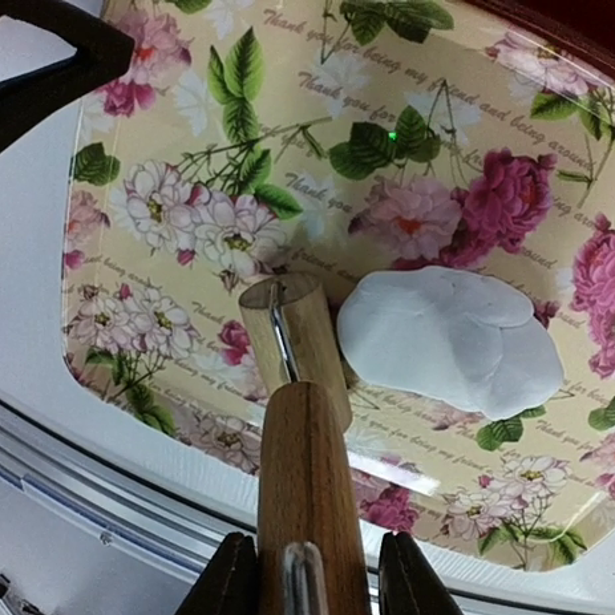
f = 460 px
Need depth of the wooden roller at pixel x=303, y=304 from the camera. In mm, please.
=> 147 millimetres.
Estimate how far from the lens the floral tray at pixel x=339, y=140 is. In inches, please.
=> 5.7 inches.
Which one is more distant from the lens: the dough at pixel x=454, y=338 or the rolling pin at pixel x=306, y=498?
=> The dough.
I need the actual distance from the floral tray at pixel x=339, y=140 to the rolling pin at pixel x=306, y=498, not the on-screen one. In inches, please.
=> 4.4 inches.
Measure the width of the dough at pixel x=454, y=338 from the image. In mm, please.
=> 45 millimetres.
